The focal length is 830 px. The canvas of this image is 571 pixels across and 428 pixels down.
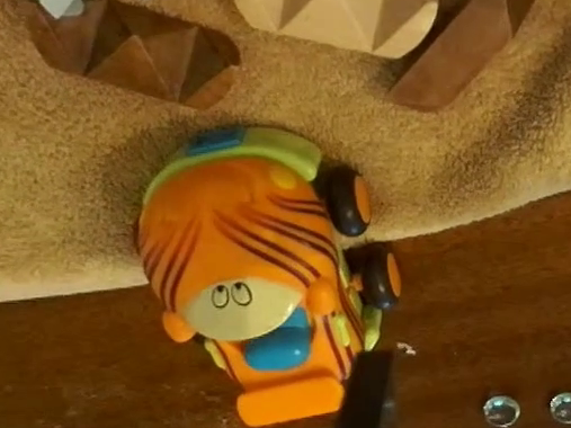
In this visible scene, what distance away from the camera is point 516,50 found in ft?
1.029

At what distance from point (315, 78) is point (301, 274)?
0.256ft

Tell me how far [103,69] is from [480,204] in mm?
152

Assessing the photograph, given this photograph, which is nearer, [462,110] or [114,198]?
[462,110]

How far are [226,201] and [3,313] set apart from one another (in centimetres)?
17.3

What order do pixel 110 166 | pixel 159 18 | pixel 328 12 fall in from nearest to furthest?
pixel 328 12
pixel 159 18
pixel 110 166

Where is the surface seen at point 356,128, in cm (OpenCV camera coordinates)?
(2.9, -3.5, 34.1)

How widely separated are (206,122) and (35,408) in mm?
206

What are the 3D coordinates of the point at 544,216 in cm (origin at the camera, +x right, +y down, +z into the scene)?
(11.4, 0.1, 35.3)

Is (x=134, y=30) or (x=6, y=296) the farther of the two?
(x=6, y=296)

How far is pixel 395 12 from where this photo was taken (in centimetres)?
29.6

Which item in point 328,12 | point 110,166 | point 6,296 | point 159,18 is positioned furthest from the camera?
point 6,296

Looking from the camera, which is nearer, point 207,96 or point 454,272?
point 207,96

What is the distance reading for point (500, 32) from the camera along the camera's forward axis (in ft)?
0.952

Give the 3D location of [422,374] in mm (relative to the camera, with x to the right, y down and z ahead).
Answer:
(68, 81, 409)

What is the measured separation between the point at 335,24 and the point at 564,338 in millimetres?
192

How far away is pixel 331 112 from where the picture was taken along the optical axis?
1.117ft

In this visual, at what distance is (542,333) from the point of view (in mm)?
385

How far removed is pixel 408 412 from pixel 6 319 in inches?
7.99

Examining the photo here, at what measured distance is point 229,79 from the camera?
0.318m

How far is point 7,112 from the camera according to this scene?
365mm

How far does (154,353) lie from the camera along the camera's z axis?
43.4cm

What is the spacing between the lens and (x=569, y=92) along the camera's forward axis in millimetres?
299
